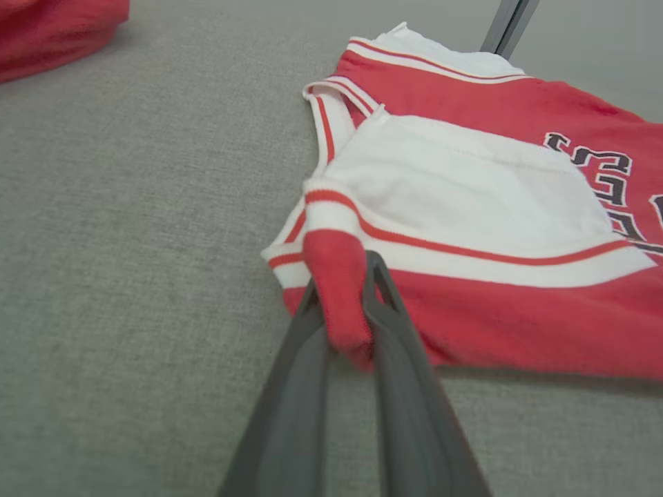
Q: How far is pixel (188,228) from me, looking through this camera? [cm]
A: I'd say 15.2 centimetres.
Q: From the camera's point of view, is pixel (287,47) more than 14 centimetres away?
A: yes
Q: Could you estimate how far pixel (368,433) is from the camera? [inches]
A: 4.5 inches from the camera.
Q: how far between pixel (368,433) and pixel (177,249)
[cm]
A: Around 10.3 centimetres, point to point.
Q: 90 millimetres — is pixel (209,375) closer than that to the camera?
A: no
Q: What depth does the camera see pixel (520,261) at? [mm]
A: Pixel (520,261) sits about 136 millimetres away.
